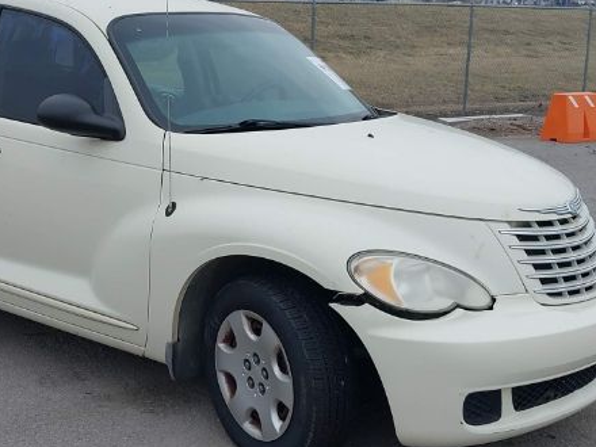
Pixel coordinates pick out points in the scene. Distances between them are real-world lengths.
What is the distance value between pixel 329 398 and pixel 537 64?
24.3 metres

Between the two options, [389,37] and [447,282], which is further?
[389,37]

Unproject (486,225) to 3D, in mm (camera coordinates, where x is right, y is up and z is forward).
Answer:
(690, -8, 3684)

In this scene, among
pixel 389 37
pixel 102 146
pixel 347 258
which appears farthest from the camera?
pixel 389 37

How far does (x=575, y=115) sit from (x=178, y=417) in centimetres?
1132

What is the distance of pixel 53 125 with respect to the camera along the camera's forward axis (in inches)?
163

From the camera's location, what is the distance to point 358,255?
3578mm

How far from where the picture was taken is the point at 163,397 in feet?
15.0

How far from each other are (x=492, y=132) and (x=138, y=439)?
12.2 meters

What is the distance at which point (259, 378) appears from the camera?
385 cm

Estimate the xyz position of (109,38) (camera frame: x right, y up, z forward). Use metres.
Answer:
(-0.86, 0.84, 4.43)

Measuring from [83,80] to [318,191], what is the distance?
135cm

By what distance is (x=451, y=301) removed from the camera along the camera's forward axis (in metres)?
3.55

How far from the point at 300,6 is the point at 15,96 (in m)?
25.6

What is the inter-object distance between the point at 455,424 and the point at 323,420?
18.7 inches

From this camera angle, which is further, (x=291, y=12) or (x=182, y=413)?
(x=291, y=12)

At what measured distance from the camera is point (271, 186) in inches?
153

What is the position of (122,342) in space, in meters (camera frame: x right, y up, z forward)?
(-0.78, -0.53, 4.31)

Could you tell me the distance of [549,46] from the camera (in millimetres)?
32018

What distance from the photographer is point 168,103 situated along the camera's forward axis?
14.1 feet

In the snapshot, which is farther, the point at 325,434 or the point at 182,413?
the point at 182,413

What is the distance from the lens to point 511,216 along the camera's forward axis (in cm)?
373

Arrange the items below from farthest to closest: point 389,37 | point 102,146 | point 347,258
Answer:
point 389,37
point 102,146
point 347,258
